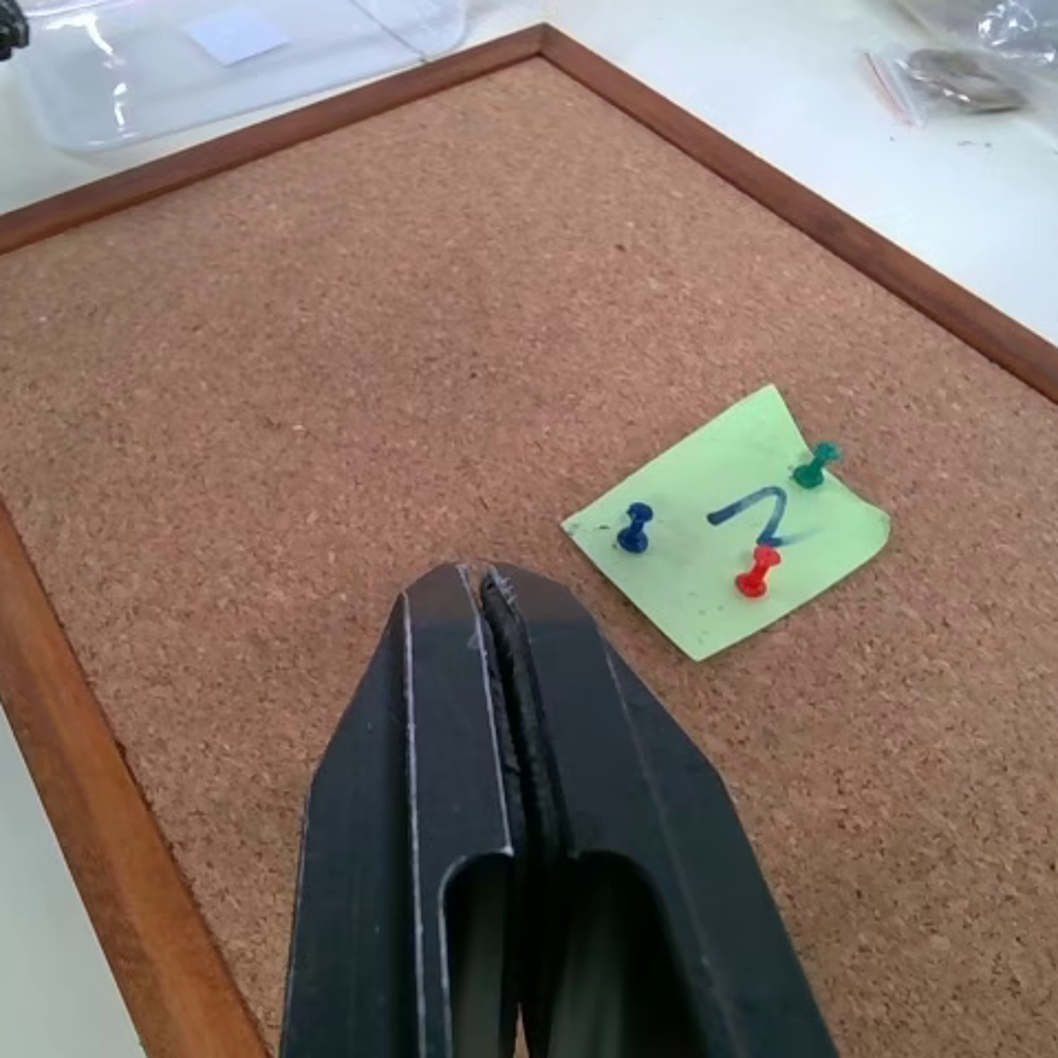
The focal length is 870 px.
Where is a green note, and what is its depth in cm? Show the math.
Position in the image: (728, 474)
Edge pixels: (674, 447), (789, 612)
Apparent size = √((789 − 674)² + (612 − 447)²) = 201 px
Actual size ≈ 5.3 cm
Distance from the camera = focal length × actual size / apparent size = 870 × 5.3 / 201 = 22.9 cm
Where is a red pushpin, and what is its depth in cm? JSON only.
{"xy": [752, 583], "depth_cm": 20.2}
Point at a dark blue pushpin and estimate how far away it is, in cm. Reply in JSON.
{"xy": [640, 516], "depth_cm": 21.0}
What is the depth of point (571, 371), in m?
0.250
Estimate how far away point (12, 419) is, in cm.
24.6
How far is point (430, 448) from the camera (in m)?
0.235
